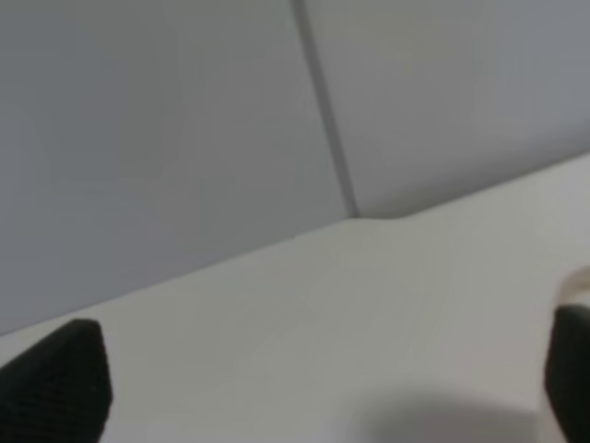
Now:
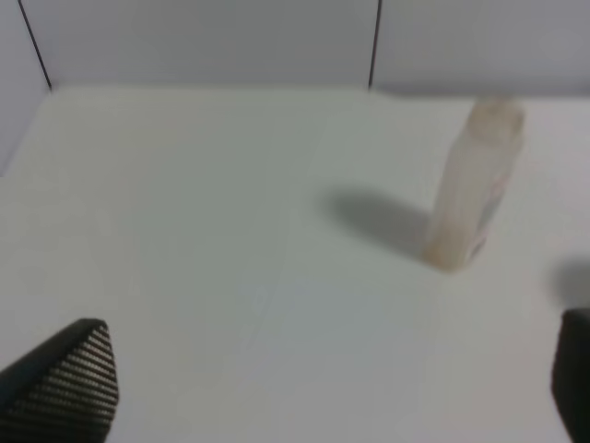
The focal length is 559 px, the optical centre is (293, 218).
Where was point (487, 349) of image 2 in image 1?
out of view
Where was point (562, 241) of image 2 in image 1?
out of view
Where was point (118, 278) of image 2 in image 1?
out of view
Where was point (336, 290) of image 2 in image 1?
out of view
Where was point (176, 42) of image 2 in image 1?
[23, 224]
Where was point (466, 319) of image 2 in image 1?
out of view
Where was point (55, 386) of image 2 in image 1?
on the gripper
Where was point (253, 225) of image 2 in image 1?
out of view
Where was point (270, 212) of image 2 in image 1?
out of view
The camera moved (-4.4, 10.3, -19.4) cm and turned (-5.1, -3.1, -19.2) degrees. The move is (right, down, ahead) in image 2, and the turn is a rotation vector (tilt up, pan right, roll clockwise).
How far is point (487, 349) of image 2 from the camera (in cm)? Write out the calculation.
Match in image 1: out of view, so can't triangulate
Depth ≈ 40.8 cm
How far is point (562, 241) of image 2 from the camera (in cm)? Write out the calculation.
Match in image 1: out of view, so can't triangulate
Depth ≈ 49.9 cm
